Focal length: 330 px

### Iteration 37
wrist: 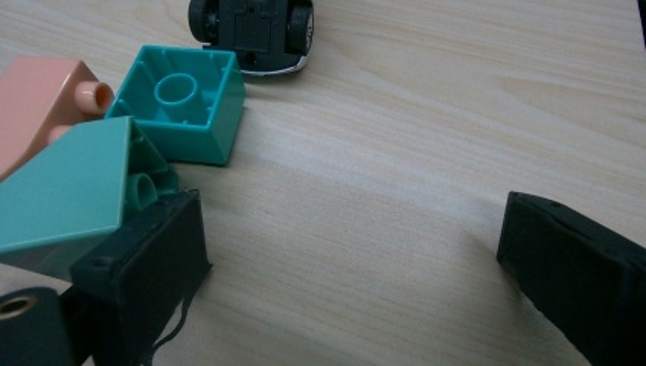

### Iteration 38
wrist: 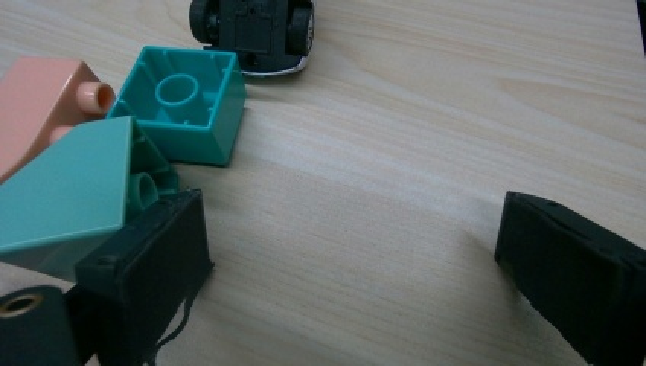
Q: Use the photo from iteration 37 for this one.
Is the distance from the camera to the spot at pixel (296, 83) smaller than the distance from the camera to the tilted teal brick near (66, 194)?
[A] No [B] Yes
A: [A]
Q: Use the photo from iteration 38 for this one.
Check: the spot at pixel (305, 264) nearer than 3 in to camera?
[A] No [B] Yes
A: [A]
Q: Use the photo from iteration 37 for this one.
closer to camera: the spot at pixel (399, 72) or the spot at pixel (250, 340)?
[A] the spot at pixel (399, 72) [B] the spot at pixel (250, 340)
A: [B]
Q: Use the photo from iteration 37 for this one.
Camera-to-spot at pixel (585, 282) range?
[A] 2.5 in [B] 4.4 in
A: [A]
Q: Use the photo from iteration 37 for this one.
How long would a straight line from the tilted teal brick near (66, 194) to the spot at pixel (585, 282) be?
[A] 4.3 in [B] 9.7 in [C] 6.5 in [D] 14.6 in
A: [A]
